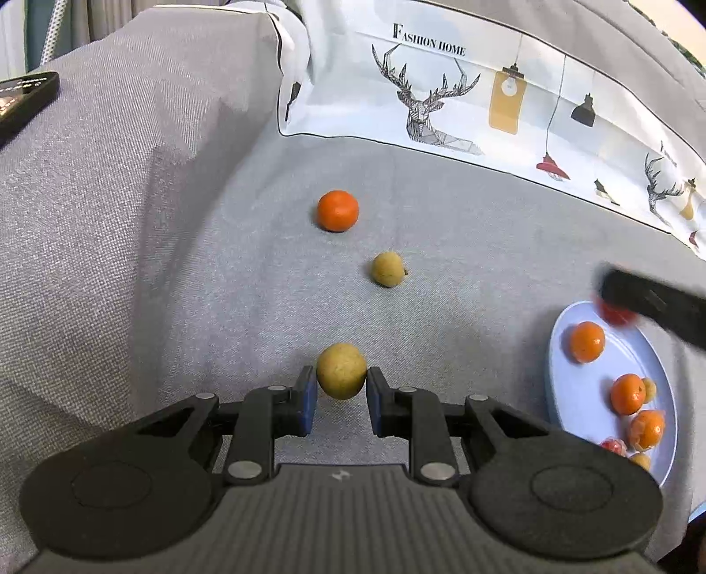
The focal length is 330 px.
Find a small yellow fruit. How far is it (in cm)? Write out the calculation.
Pixel: (387, 268)
Edges: (380, 253), (393, 287)
Apparent size = √((393 - 380)² + (287 - 253)²) = 36 px
Actual size ≈ 2.8 cm
Depth = focal length · actual size / apparent size = 330 · 2.8 / 36 = 25.7 cm
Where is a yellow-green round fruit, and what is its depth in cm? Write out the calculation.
Pixel: (341, 370)
Edges: (341, 342), (341, 400)
Apparent size = 400 - 342 = 58 px
Actual size ≈ 2.7 cm
Depth = focal length · actual size / apparent size = 330 · 2.7 / 58 = 15.4 cm
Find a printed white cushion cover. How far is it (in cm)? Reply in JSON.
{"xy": [486, 106], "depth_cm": 46.1}
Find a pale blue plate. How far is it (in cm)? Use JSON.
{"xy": [569, 384], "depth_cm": 22.4}
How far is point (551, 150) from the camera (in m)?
0.482
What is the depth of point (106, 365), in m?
0.087
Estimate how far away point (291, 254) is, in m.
0.267
